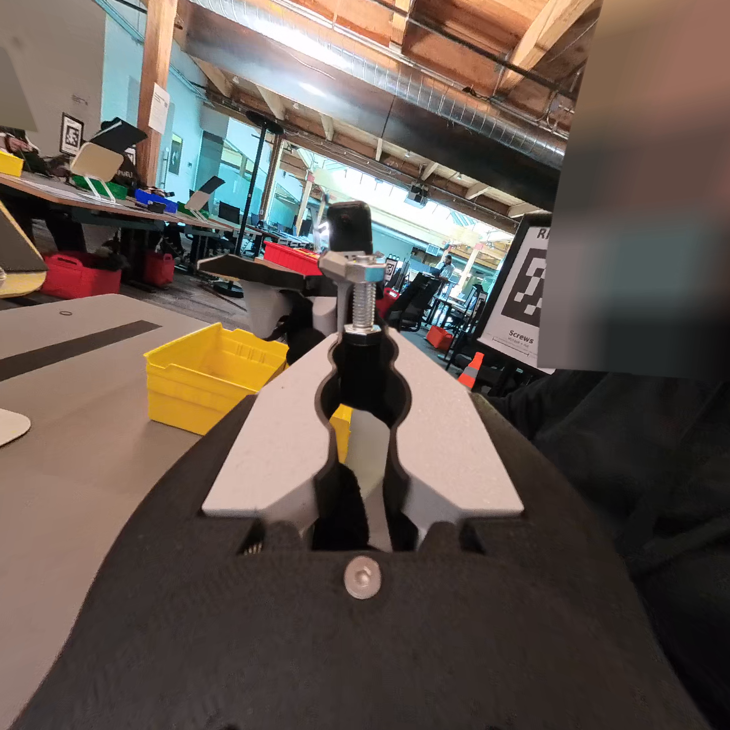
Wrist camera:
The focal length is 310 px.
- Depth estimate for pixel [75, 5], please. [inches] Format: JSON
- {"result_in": 158.1}
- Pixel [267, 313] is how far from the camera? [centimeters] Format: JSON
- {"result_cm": 25.9}
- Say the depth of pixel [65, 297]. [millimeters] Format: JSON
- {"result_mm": 2210}
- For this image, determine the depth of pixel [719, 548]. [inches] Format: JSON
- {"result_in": 7.4}
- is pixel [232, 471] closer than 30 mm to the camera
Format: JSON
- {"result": false}
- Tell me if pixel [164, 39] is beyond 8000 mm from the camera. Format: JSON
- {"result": false}
